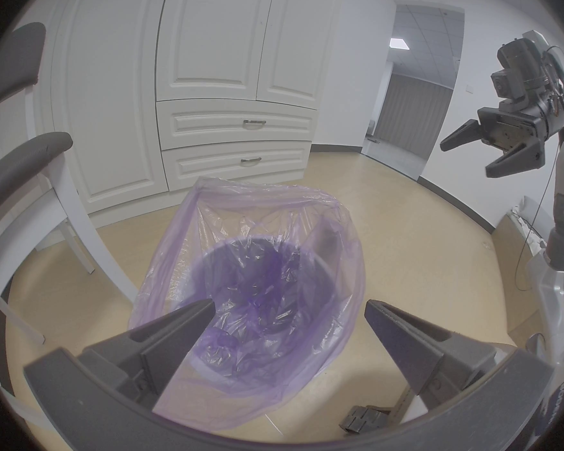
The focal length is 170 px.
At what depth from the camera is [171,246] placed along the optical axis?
0.174 meters

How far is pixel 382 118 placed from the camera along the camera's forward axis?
4964 millimetres

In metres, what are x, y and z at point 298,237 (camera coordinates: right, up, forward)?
(0.028, -0.020, 0.284)

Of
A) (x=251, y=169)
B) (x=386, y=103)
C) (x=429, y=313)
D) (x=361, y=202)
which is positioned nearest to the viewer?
(x=429, y=313)

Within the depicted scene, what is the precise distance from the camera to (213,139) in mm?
613

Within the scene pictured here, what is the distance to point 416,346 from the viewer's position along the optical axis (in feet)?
0.140

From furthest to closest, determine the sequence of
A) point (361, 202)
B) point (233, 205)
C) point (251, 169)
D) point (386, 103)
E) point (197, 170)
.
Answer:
point (386, 103) → point (361, 202) → point (251, 169) → point (197, 170) → point (233, 205)

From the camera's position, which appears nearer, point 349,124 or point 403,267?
point 403,267

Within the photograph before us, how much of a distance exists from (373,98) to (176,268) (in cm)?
264.2

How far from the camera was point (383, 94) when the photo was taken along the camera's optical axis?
437.7 cm

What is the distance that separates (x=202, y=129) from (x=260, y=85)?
30.6 centimetres

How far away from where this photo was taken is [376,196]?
1093 mm

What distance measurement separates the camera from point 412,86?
368.4 cm

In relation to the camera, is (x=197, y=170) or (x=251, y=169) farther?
(x=251, y=169)

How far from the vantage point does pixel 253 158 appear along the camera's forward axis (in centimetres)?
78.5

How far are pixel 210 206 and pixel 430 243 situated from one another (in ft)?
3.527

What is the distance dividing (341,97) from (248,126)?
1.448 meters

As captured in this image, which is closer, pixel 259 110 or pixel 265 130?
pixel 259 110

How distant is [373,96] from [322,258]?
2.512 metres

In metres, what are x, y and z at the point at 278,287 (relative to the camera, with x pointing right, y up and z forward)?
(-0.006, -0.111, 0.287)

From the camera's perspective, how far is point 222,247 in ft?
0.864

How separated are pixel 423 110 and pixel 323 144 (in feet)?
18.647

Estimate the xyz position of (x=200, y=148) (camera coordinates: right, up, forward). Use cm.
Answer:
(-33.8, 31.2, 60.9)
